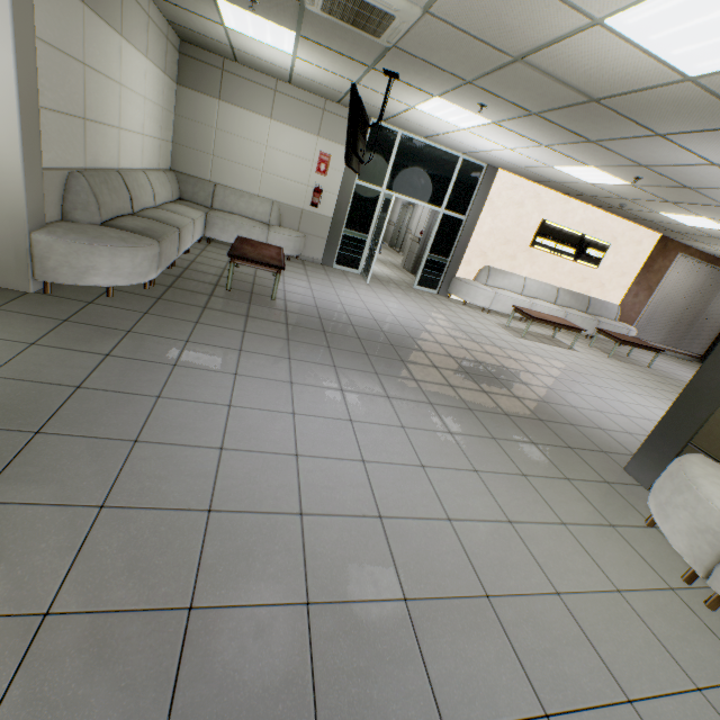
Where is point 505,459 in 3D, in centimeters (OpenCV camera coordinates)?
(133, 91, 329)

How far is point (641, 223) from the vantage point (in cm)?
970

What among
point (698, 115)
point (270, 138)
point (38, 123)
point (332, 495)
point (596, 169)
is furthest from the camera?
point (270, 138)

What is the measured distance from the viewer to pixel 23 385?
2361 millimetres

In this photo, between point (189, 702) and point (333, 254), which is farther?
point (333, 254)

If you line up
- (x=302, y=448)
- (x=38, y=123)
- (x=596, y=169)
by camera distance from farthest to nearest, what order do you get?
(x=596, y=169)
(x=38, y=123)
(x=302, y=448)

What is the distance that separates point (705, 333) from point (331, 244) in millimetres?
13422

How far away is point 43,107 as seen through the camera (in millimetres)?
3201

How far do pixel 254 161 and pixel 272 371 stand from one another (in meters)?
6.19

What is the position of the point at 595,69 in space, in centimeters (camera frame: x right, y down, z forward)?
(207, -256, 317)

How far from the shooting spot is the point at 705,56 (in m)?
2.56

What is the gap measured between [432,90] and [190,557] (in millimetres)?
5954

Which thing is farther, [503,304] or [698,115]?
[503,304]

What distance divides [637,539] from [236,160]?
28.8 feet

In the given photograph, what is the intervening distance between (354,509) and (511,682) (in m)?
1.08

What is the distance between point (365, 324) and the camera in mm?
5637

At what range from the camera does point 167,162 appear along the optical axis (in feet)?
23.3

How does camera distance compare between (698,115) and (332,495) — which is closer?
(332,495)

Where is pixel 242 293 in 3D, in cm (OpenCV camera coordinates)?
(-172, -98, 527)

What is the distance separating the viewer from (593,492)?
3.23 m

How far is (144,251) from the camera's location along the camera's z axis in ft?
13.0

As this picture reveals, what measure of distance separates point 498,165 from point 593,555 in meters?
8.46

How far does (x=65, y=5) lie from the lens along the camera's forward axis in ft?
10.7
